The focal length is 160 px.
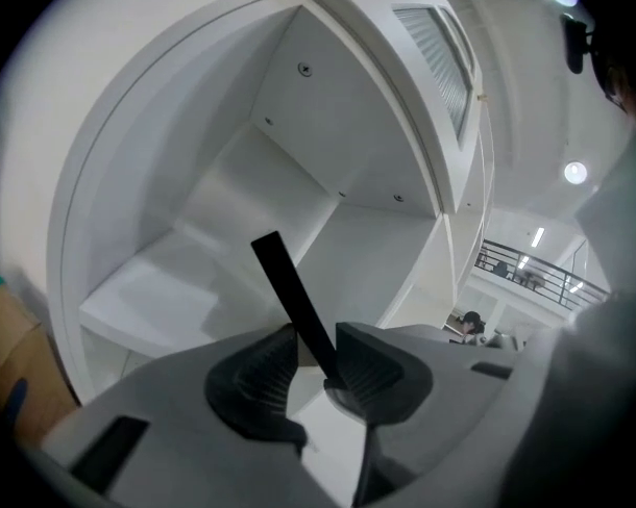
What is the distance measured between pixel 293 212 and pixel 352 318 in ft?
0.793

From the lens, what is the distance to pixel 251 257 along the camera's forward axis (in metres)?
0.321

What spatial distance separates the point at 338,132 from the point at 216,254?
29.5 centimetres

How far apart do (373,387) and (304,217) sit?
328mm

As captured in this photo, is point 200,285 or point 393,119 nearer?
point 393,119

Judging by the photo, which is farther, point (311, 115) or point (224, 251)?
point (224, 251)

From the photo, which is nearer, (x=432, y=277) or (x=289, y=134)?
(x=289, y=134)

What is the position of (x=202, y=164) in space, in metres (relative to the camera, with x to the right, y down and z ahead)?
(-0.180, -0.139, 0.193)

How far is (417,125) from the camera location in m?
0.103

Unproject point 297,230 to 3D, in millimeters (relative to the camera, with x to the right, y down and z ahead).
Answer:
(-46, -53, 352)

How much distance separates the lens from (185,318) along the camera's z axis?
0.280 metres

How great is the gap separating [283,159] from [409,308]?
2.877 ft

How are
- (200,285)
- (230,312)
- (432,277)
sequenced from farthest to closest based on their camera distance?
(432,277), (230,312), (200,285)

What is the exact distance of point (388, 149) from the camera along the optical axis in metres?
0.134

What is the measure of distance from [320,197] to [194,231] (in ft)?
0.891

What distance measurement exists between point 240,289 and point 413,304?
82.3cm

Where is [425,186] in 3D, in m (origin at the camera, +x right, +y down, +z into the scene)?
(0.120, -0.074, 0.147)

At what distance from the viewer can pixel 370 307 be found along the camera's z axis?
19.7cm

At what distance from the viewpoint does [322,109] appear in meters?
0.129

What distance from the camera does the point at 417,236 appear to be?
0.629 ft

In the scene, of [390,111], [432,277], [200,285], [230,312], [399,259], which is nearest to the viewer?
[390,111]

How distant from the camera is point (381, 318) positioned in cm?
18.1

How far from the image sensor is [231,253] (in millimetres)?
297
